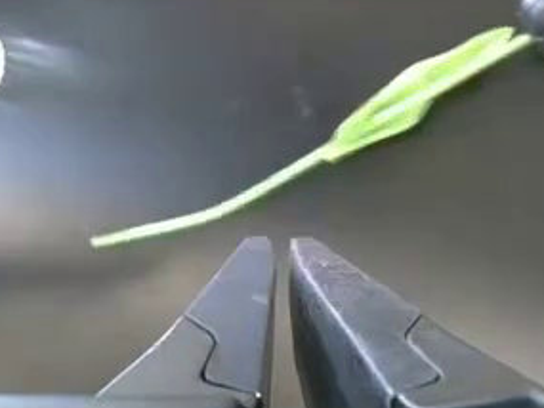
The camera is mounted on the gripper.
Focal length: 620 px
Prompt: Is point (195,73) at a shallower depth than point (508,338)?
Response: no

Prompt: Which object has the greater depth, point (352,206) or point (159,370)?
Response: point (352,206)

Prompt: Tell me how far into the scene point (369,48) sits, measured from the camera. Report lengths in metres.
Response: 0.323 m

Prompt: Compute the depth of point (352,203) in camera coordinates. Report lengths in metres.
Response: 0.322 m

